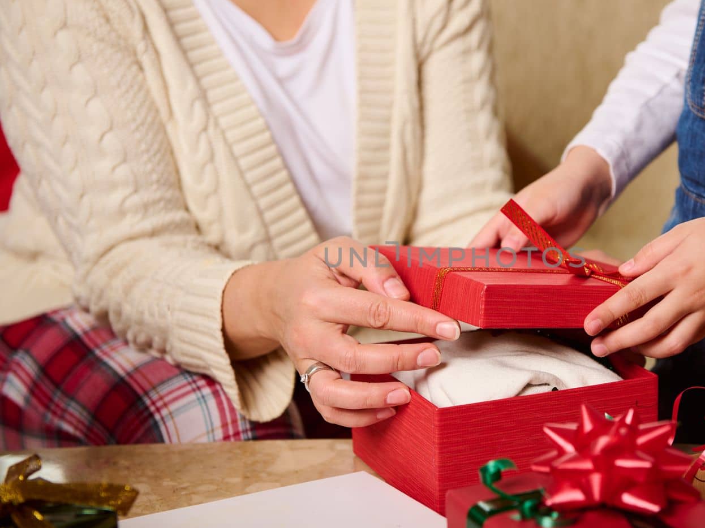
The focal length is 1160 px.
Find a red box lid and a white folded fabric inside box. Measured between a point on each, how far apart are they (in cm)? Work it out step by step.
Red box lid: at (500, 287), depth ≈ 70.4 cm
White folded fabric inside box: at (502, 368), depth ≈ 73.1 cm
Offset across the image ≈ 5.2 cm
Depth offset = 73.1 − 70.4 = 2.7 cm
Distance = √(offset across the image² + depth offset²) = √(5.2² + 2.7²) = 5.9 cm
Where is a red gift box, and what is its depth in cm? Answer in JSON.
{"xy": [485, 432], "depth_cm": 70.7}
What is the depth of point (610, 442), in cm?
59.8
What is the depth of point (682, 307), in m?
0.758
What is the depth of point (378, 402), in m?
0.736
